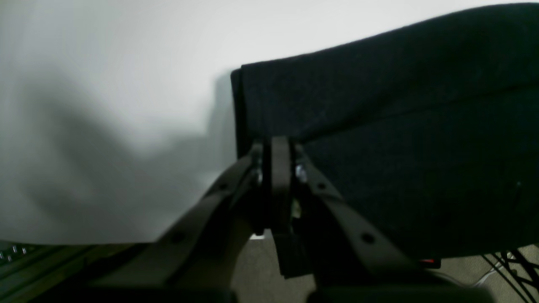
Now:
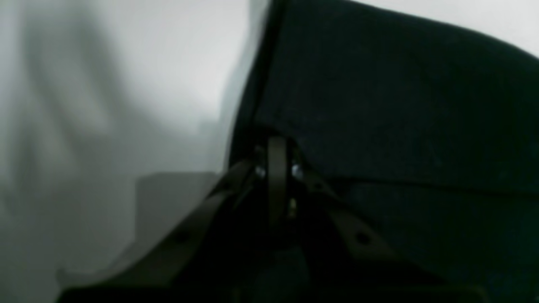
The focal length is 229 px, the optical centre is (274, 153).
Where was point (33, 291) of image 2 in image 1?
[164, 181]
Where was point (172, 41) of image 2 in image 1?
out of view
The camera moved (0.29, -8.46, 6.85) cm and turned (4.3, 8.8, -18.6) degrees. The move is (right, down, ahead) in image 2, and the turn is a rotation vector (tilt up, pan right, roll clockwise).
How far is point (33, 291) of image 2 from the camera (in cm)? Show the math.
Same point in image 1: (164, 181)
Lens distortion: too large to triangulate
Depth ≈ 14.0 cm
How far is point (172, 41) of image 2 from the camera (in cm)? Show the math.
Same point in image 1: out of view, so can't triangulate
Depth ≈ 13.1 cm
